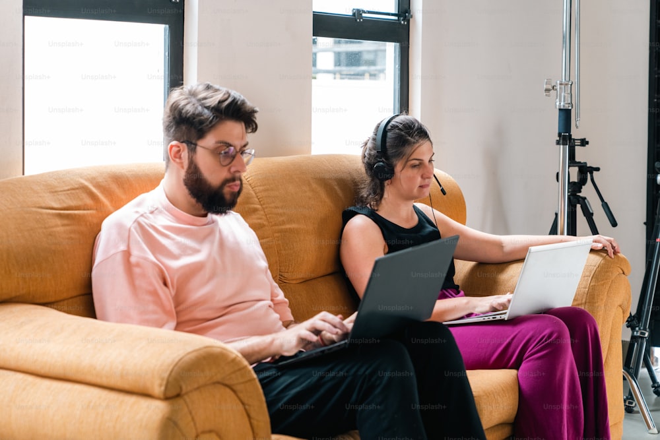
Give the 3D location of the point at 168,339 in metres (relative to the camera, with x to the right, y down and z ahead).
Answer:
(-0.30, 0.23, 1.43)

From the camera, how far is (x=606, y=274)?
251 centimetres

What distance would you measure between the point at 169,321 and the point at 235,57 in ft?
4.13

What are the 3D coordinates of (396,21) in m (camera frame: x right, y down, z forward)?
(0.30, -0.89, 3.39)

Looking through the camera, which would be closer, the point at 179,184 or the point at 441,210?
the point at 179,184

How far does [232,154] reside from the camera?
6.26 ft

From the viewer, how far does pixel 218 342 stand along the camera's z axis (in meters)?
1.43

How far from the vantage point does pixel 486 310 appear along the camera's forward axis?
234 centimetres

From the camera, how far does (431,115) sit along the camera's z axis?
11.3ft

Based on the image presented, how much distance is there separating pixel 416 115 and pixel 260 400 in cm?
219

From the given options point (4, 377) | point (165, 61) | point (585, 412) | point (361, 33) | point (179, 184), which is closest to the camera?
point (4, 377)

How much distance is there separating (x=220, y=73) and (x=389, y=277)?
1.34 metres

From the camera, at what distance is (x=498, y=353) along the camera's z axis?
7.39 feet

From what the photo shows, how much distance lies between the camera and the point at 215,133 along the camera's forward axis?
6.20ft

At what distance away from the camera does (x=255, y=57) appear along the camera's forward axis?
2740mm

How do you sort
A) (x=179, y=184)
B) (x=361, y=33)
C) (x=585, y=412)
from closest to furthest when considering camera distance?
(x=179, y=184) < (x=585, y=412) < (x=361, y=33)

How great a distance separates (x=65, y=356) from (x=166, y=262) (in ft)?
1.27

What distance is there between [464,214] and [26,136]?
1.62 meters

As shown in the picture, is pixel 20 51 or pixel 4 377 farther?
pixel 20 51

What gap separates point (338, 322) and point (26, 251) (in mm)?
769

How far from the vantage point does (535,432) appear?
2.12 metres

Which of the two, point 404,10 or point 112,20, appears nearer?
point 112,20

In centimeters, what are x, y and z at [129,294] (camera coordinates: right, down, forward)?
(-45, 17, 169)
